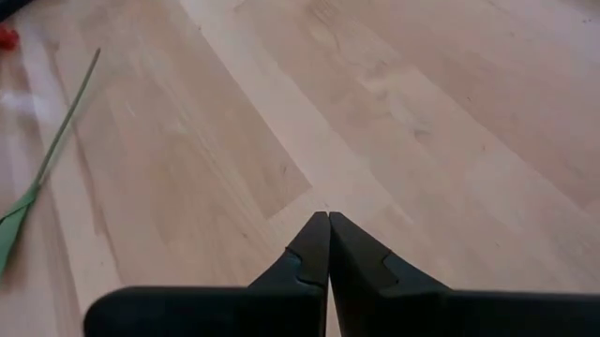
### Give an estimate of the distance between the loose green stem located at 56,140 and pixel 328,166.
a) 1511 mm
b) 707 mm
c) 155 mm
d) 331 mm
d

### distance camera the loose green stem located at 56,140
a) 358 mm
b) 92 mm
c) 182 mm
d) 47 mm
a

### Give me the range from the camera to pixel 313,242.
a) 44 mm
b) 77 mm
b

